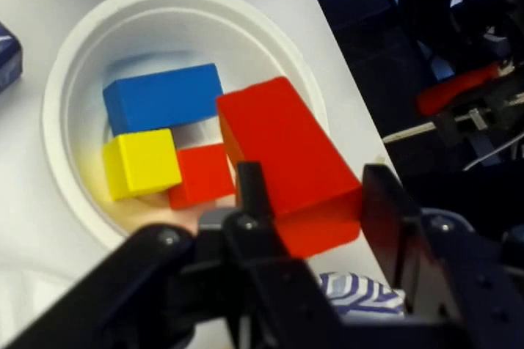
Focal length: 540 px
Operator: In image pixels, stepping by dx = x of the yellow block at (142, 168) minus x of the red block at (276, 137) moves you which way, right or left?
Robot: left
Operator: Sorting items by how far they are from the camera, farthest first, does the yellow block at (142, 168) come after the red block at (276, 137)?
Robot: no
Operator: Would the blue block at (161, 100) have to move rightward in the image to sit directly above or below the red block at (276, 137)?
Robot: yes
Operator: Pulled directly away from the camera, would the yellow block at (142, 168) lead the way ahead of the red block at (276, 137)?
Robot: yes
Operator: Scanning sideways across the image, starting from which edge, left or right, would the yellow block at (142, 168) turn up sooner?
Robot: left
